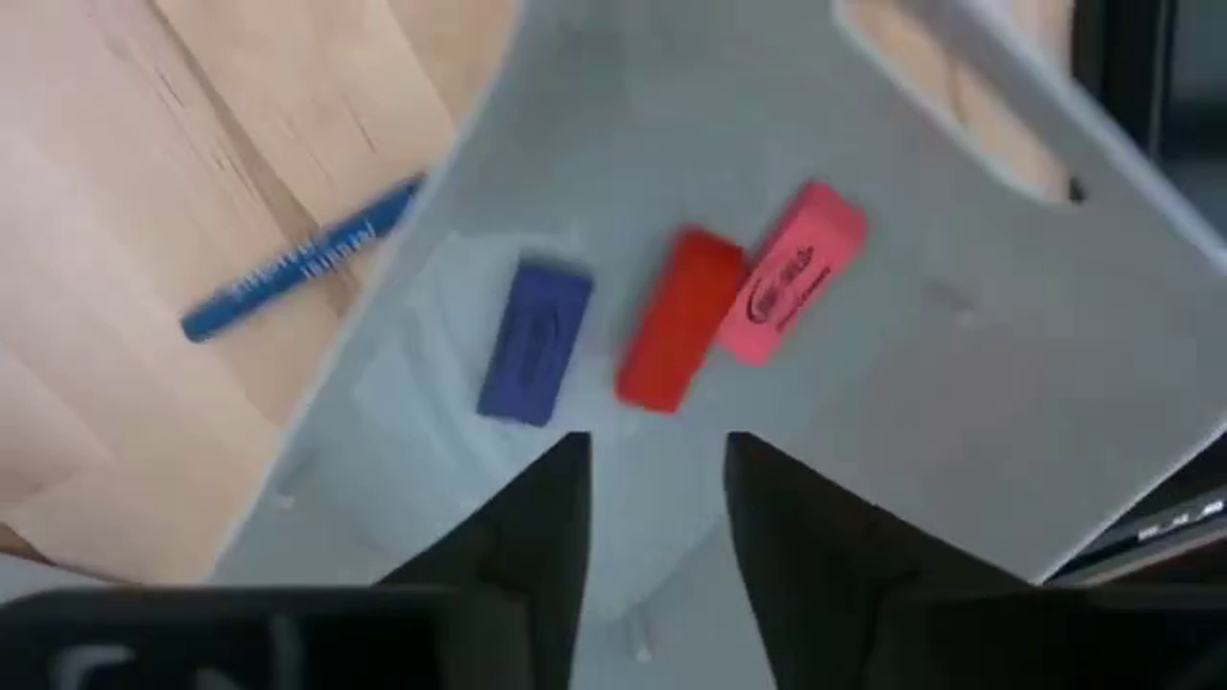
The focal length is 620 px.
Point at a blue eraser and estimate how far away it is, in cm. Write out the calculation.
Pixel: (533, 340)
Opposite edges: (499, 333), (571, 353)
Size in pixels = √((571 - 499)² + (353 - 333)²) = 75 px
Actual size ≈ 2.1 cm
Depth = focal length · actual size / size in pixels = 620 · 2.1 / 75 = 17.4 cm
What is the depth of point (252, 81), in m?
0.147
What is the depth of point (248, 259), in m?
0.164
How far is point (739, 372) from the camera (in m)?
0.188
